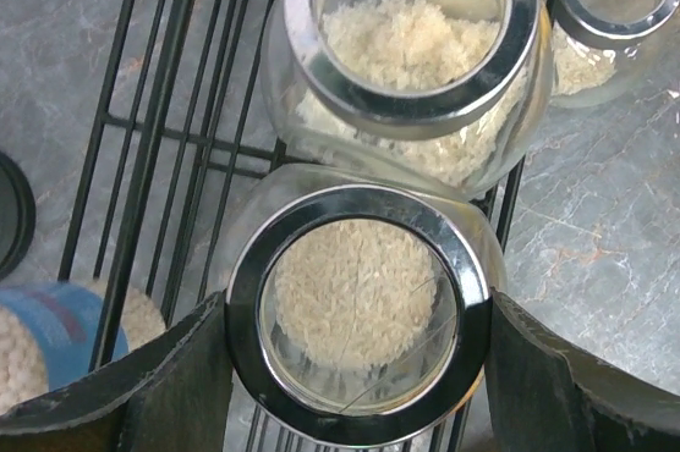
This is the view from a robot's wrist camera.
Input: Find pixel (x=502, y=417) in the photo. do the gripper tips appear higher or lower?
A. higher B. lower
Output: A. higher
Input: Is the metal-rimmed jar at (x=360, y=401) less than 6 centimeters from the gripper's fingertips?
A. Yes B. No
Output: A. Yes
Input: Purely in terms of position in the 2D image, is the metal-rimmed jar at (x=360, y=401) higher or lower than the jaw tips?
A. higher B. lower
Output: B. lower
